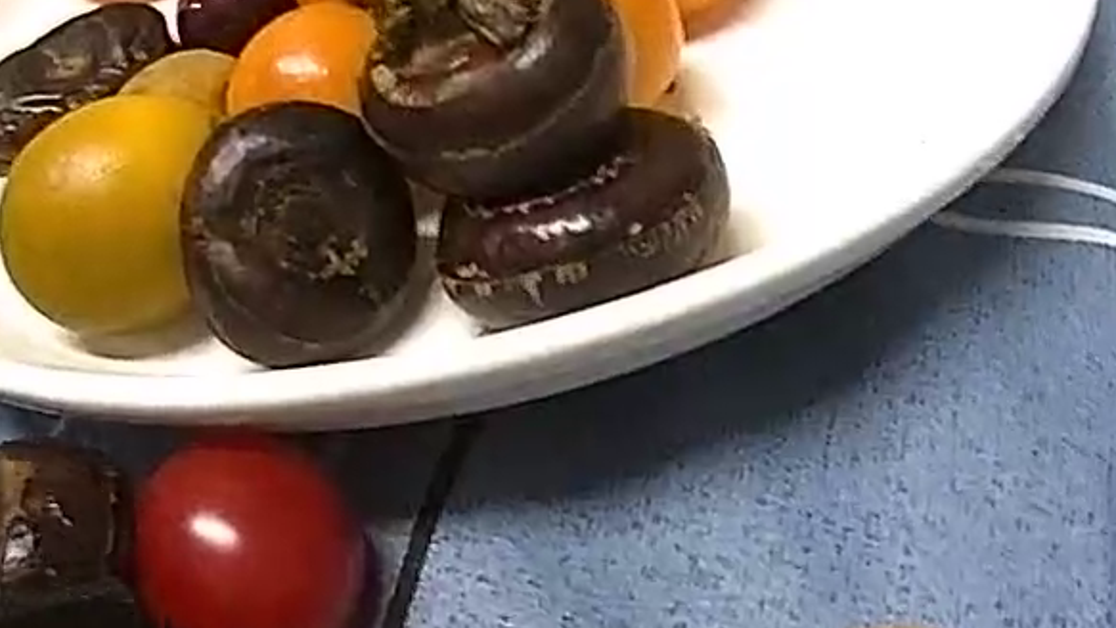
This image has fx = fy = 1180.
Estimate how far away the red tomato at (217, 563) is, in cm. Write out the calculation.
Actual size ≈ 2.9 cm
Opposite edges: (134, 563), (366, 563)
Size in the image = 366 - 134 = 232 px
Distance = focal length · actual size / size in the image = 1180 · 2.9 / 232 = 14.8 cm
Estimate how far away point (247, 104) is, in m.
0.175
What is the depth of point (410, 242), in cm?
16.7
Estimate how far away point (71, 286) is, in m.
0.166
